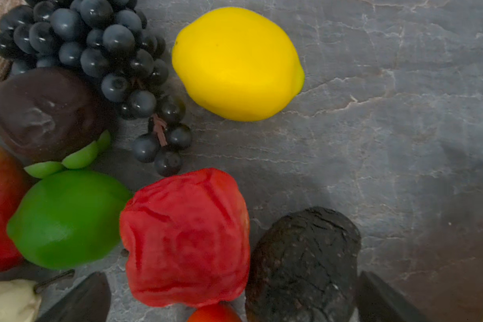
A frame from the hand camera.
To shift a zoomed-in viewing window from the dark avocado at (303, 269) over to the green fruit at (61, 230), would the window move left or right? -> left
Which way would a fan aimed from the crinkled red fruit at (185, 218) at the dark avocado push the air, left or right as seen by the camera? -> right
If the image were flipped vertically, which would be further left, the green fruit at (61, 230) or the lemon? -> the green fruit
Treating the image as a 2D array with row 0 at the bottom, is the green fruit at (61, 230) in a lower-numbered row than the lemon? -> yes
